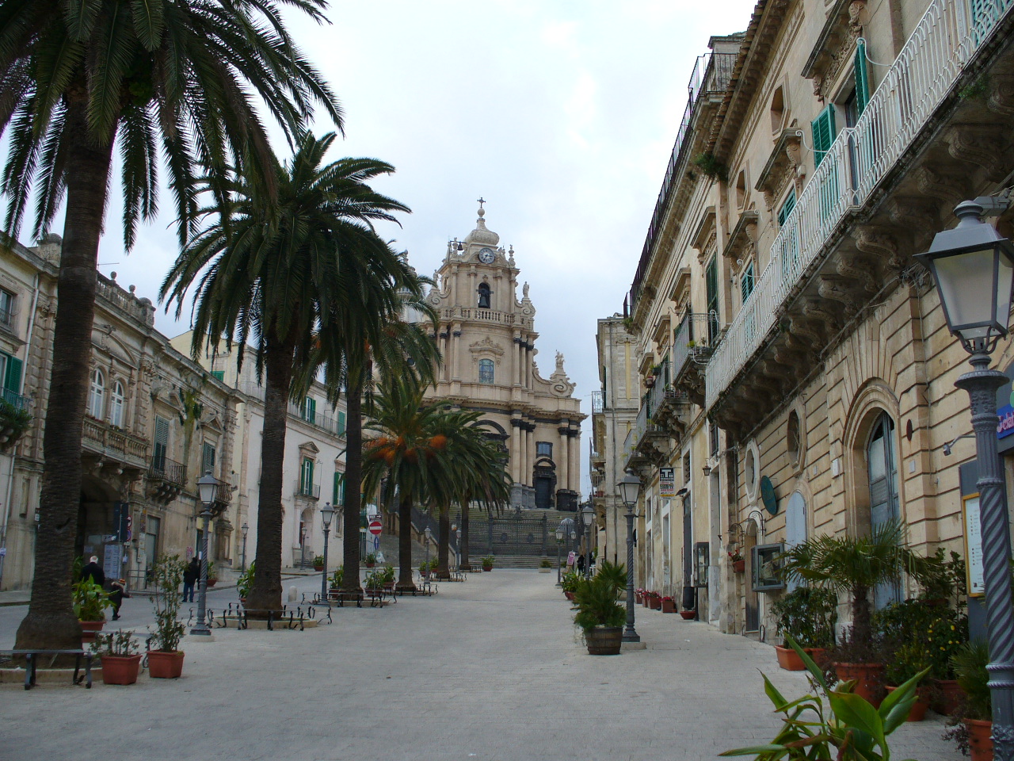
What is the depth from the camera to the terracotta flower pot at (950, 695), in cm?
818.8
